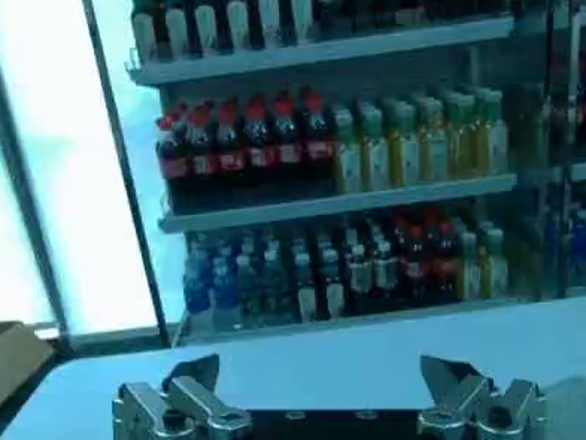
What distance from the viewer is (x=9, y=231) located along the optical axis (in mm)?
1714

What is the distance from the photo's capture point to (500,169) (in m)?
1.394

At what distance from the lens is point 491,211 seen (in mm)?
1556

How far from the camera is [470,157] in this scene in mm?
1389

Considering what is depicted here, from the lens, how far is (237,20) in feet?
3.906

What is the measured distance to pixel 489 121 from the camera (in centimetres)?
135.0

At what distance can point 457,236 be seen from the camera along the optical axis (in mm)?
1445
